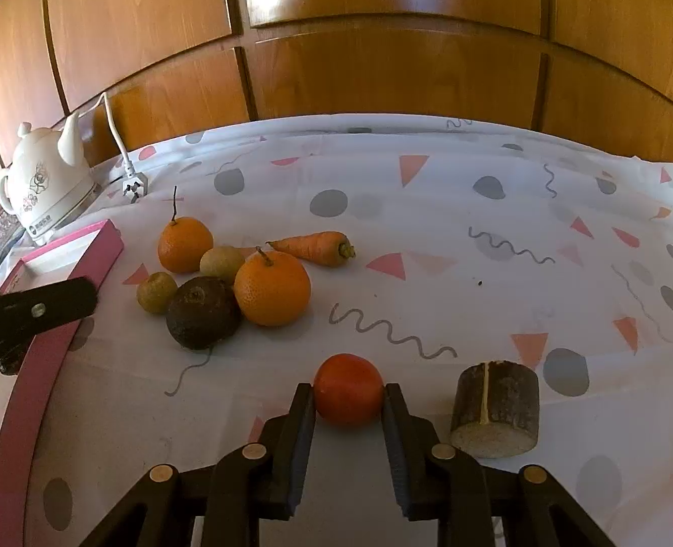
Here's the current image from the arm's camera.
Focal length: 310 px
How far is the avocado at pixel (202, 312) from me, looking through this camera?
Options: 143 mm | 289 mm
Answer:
143 mm
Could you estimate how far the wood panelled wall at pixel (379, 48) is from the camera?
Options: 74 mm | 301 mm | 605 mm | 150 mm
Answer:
301 mm
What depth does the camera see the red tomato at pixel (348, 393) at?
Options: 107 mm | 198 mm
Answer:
107 mm
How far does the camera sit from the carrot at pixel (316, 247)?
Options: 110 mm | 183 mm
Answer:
183 mm
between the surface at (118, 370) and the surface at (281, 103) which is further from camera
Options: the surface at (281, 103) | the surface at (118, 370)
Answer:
the surface at (281, 103)
